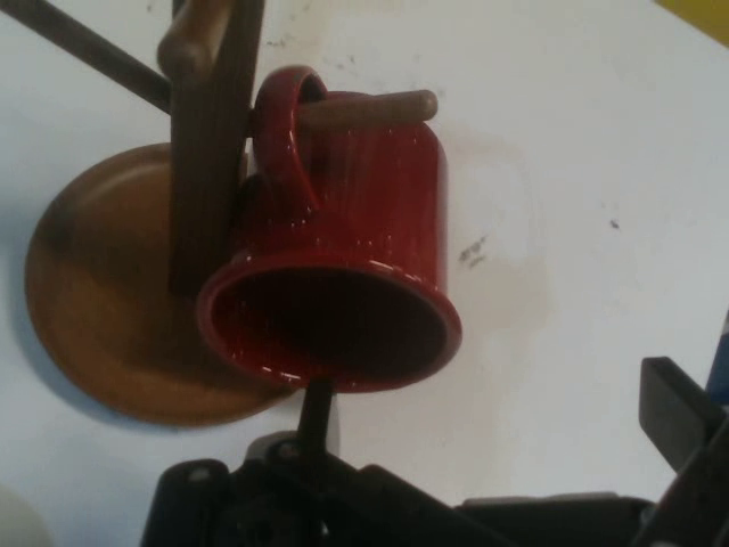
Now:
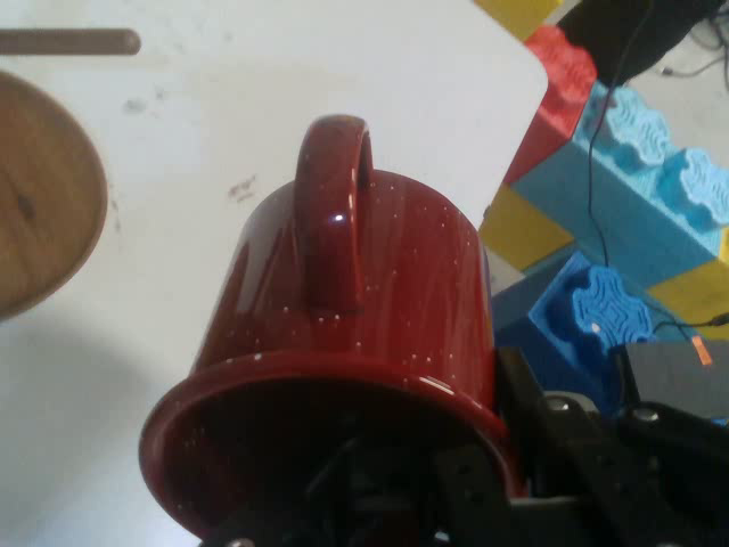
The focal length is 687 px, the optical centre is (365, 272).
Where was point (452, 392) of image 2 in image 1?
moved
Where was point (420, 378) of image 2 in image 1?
moved
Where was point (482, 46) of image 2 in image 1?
[708, 70]
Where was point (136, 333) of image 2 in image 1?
[381, 424]
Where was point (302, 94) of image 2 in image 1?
[521, 143]
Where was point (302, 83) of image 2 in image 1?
[520, 132]
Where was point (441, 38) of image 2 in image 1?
[662, 66]
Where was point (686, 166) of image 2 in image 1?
out of view
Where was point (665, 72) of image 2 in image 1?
out of view
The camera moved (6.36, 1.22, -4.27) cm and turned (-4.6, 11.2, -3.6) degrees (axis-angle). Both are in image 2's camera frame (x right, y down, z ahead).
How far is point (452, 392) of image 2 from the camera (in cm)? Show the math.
Same point in image 1: it moved, so can't triangulate
Estimated depth ≈ 13.5 cm
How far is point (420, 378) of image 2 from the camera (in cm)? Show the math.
Same point in image 1: it moved, so can't triangulate
Estimated depth ≈ 13.3 cm
